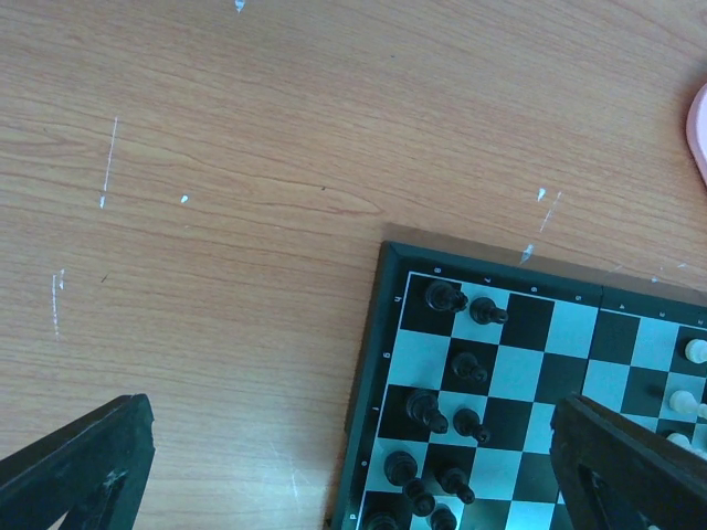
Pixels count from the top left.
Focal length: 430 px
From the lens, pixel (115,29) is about 21.5 cm away.
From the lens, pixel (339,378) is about 25.3 cm away.
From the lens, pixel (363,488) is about 24.4 cm away.
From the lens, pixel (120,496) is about 8.3 cm away.
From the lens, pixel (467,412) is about 25.2 cm away.
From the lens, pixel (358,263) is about 25.0 cm away.
